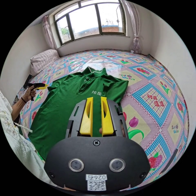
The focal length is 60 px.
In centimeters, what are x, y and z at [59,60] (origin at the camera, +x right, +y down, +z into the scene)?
(-110.8, -109.7, 118.0)

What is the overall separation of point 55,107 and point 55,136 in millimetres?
183

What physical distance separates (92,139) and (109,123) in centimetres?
3.1

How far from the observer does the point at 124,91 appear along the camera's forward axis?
0.289m

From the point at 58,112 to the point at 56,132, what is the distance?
117mm

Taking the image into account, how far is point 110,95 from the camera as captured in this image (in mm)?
311

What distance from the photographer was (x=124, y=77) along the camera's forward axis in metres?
0.404

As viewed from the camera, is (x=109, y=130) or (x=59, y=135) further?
(x=59, y=135)

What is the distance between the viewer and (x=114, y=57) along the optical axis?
2.358 ft

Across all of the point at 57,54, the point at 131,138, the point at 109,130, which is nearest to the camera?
the point at 109,130

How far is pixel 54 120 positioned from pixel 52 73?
83.6 centimetres

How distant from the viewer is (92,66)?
0.562 m

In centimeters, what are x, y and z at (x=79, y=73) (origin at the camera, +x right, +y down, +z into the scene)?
(-17.7, -22.9, 47.6)

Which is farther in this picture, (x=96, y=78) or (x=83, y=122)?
(x=96, y=78)

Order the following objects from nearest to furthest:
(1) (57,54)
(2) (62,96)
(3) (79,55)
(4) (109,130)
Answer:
1. (4) (109,130)
2. (2) (62,96)
3. (3) (79,55)
4. (1) (57,54)

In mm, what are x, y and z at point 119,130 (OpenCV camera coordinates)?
(25, 37, 60)

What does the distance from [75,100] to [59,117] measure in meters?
0.134

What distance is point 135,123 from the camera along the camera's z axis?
0.704ft

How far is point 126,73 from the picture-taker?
43.4 cm

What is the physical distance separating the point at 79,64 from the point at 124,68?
0.555 metres

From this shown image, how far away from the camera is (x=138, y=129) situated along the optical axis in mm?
196

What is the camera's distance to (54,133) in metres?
0.215

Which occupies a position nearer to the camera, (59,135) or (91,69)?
(59,135)
